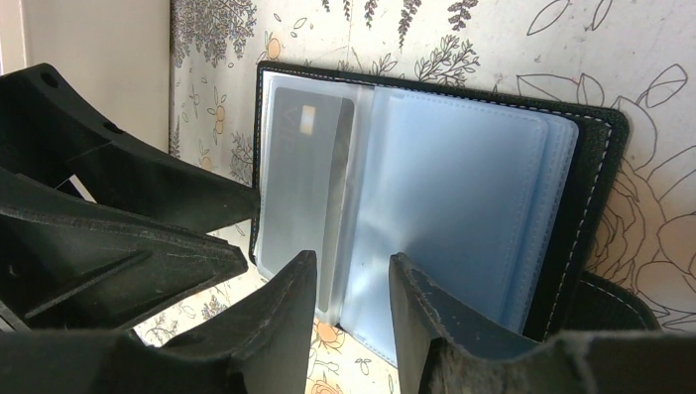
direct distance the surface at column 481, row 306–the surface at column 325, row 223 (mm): 73
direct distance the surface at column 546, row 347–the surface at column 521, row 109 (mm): 94
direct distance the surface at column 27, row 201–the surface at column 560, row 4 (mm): 177
